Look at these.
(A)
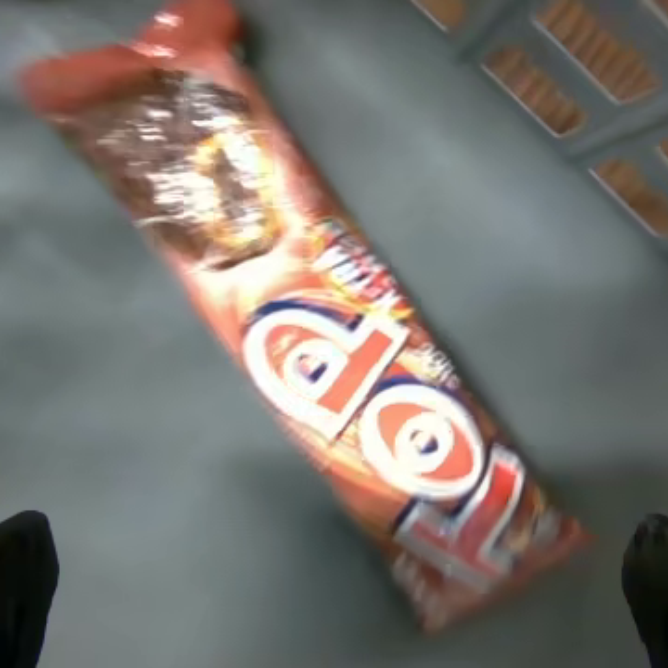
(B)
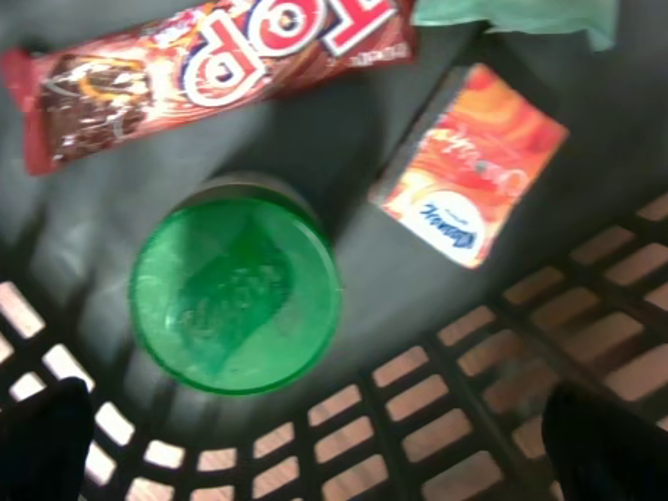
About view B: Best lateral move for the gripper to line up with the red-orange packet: right.
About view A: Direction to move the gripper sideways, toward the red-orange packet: left.
